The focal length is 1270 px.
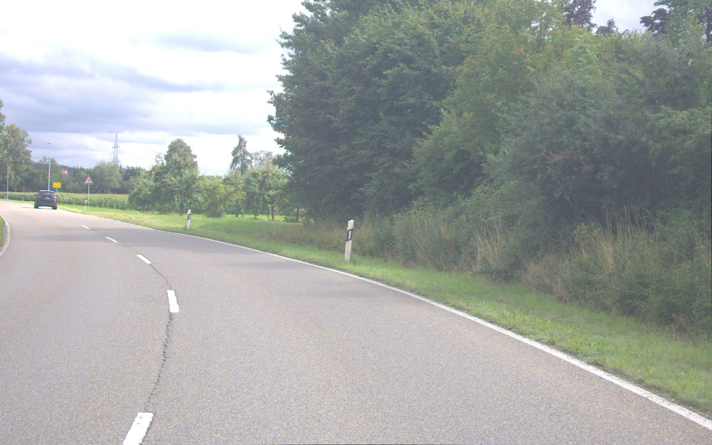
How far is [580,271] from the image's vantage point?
748 inches

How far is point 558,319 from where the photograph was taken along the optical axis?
16.6 metres

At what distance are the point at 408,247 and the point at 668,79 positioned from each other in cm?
1188

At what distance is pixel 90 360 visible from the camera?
12339 millimetres

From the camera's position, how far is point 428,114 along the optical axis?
117 feet

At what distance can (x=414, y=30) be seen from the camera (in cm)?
3795

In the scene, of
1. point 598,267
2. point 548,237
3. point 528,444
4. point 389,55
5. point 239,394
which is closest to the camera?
point 528,444

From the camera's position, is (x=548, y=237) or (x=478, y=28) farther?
(x=478, y=28)

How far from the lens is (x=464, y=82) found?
3516cm

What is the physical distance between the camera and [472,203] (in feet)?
89.7

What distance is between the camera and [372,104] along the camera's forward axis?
127 feet

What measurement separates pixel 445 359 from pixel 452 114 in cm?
2299

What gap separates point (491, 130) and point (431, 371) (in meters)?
18.4

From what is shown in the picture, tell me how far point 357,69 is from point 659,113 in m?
21.2

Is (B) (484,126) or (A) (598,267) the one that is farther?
(B) (484,126)

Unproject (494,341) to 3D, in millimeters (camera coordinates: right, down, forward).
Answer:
(1532, 1328, 13789)

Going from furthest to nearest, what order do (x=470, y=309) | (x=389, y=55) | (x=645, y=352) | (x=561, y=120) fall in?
(x=389, y=55) → (x=561, y=120) → (x=470, y=309) → (x=645, y=352)

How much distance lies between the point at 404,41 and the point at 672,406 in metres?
29.6

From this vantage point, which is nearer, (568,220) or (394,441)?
(394,441)

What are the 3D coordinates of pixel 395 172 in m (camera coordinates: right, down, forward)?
(1.21, -1.32, 37.05)

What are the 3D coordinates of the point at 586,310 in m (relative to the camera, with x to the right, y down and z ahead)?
(3.26, 1.29, 17.79)

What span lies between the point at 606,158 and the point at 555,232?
1.97m

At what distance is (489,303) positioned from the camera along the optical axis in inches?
702
